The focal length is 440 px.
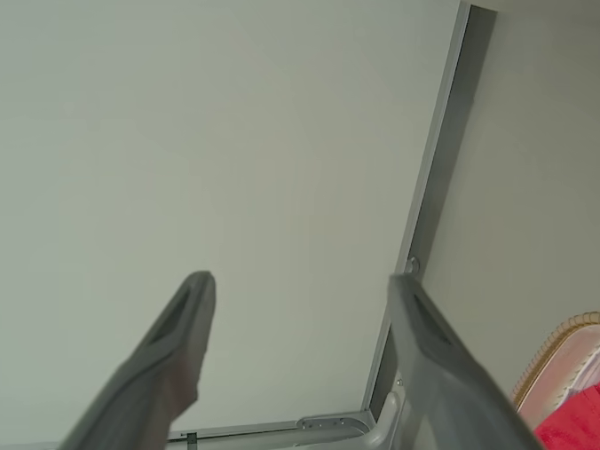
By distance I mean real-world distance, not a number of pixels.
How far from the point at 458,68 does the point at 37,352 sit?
3.033 feet

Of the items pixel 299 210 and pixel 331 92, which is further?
pixel 299 210

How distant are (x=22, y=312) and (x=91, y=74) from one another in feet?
1.41

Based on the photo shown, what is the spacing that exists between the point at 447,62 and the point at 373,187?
9.03 inches

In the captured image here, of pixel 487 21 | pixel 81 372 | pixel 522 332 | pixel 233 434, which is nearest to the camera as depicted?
pixel 522 332

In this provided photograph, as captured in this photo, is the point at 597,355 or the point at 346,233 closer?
the point at 597,355

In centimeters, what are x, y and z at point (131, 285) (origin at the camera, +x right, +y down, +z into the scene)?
(-29.7, 10.7, 75.8)

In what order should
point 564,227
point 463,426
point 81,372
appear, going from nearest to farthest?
1. point 463,426
2. point 564,227
3. point 81,372

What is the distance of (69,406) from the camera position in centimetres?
83.7

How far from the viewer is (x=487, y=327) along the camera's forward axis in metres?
0.71

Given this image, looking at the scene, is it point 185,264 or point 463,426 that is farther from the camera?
point 185,264

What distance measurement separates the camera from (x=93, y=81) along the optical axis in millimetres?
614

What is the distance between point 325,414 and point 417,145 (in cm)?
64.7

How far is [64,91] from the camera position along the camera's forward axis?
2.005 ft

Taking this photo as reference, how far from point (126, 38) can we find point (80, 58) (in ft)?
0.23

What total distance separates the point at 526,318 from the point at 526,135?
26.4cm

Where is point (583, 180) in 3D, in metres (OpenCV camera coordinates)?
(0.351, -0.055, 0.548)

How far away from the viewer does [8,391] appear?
0.79 meters

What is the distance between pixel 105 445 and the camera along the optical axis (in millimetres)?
66

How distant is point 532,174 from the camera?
0.63m

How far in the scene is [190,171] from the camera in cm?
69.8

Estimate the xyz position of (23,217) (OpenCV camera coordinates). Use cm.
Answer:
(-43.2, -1.3, 66.4)

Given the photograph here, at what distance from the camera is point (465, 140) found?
780 mm
